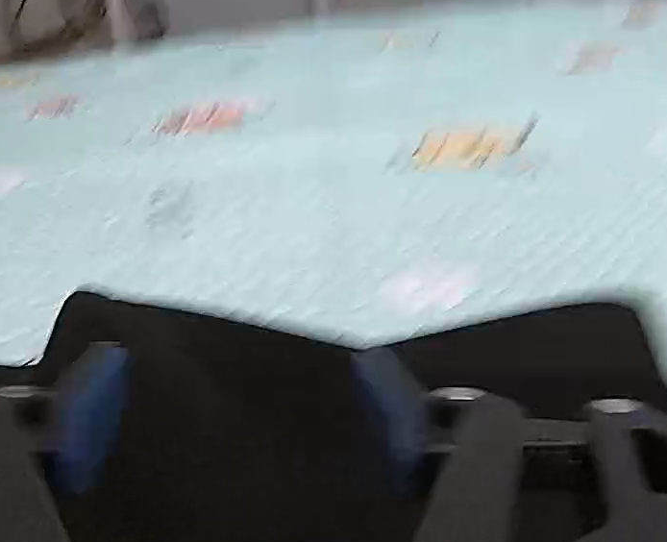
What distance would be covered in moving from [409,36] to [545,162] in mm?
638

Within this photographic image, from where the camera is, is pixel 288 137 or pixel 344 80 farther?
pixel 344 80

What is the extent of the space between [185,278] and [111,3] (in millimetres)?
1956

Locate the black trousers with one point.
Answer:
(244, 468)

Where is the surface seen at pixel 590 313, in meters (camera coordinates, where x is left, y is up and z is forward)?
(-0.097, -0.018, 0.258)

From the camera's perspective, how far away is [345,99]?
0.83m

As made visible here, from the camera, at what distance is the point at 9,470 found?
70 millimetres

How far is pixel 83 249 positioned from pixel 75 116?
1.490 feet

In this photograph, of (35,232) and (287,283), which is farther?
(35,232)

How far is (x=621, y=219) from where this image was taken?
47.3cm

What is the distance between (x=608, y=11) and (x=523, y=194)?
2.830 feet

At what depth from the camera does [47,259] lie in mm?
508

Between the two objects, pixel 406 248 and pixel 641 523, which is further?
pixel 406 248

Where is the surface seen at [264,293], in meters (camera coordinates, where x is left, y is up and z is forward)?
(0.042, -0.014, 0.439)

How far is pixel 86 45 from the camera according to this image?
2.17 meters

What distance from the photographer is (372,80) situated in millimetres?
893

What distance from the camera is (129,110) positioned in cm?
90.4

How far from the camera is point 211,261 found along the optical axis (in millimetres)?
483
